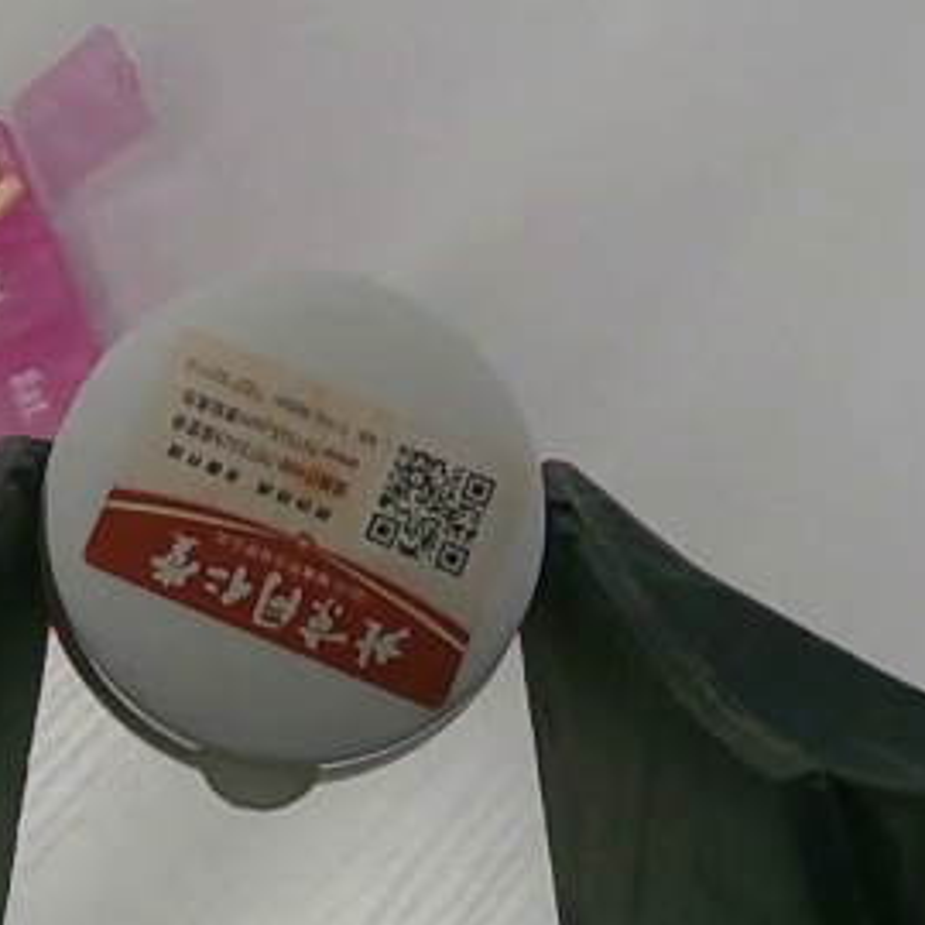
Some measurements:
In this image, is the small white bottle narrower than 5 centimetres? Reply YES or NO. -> YES
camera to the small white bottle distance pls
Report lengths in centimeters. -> About 10.6 centimetres from the camera.
